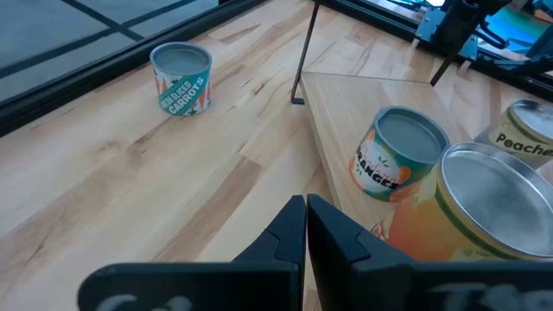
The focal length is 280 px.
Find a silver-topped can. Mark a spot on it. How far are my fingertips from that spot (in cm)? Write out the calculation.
Where the fingertips would meet: at (305, 207), depth ≈ 11.0 cm
Silver-topped can: at (179, 59), depth ≈ 31.4 cm
Ahead = object depth - fingertip depth = 31.4 - 11.0 = 20.4 cm
Right of the fingertips ≈ -12.3 cm
Down from the fingertips ≈ -13.1 cm
Distance = √(ahead² + right² + down²) = √(20.4² + (-12.3)² + (-13.1)²) = 27.2 cm
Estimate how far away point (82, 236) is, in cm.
22.6
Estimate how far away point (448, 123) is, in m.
0.349
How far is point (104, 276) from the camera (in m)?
0.035
